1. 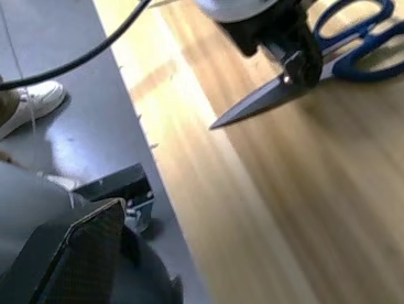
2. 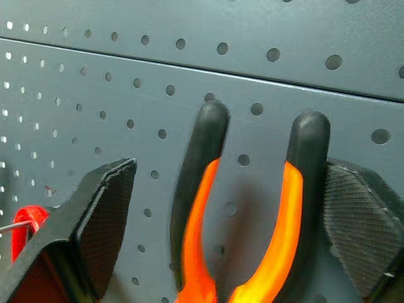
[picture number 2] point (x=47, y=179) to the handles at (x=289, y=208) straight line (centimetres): 19.7
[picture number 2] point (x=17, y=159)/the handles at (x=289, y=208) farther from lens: point (x=17, y=159)
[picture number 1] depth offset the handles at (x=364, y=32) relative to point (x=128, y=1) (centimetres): -9.5
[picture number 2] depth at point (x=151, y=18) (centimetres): 14.6
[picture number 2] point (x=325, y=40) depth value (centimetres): 10.5
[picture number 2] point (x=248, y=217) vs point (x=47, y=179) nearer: point (x=248, y=217)
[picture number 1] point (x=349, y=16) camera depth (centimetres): 36.3
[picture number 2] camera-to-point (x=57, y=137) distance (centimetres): 19.4
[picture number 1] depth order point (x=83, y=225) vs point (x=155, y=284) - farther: point (x=155, y=284)
